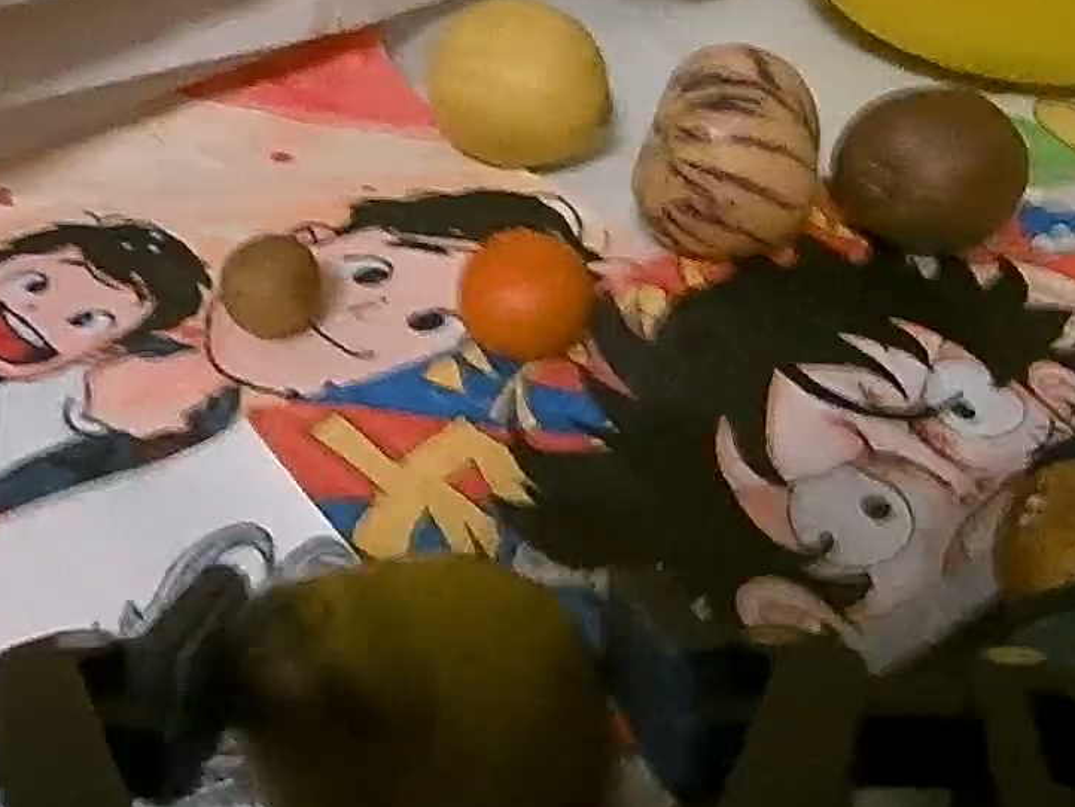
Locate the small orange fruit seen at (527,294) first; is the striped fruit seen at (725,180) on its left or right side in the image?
Right

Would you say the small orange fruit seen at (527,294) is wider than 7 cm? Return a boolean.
False

